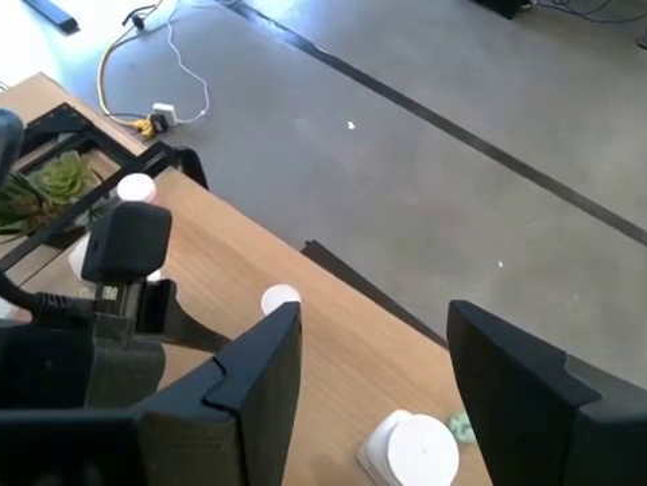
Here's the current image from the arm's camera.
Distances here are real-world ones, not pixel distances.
Input: What is the distance between pixel column 499, row 135 and pixel column 262, row 34, measured point to point? Use a full sentence.
Output: Pixel column 499, row 135 and pixel column 262, row 34 sit about 1.23 m from each other.
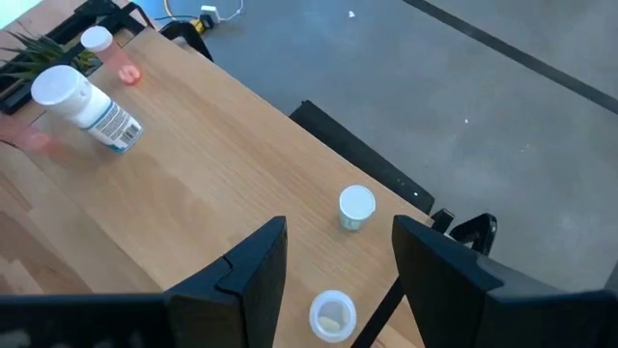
Input: What is the distance between pixel column 266, row 304 and pixel column 44, row 213, measured point to point? Use a full sentence.
Output: Pixel column 266, row 304 and pixel column 44, row 213 sit about 0.55 m from each other.
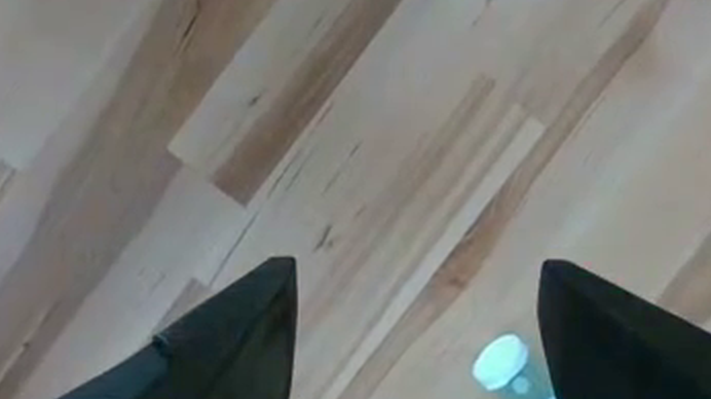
Input: What is the distance between pixel column 208, row 54 and pixel column 292, row 140, measured point to point? Use a full sentence.
Output: Pixel column 208, row 54 and pixel column 292, row 140 sit about 0.05 m from each other.
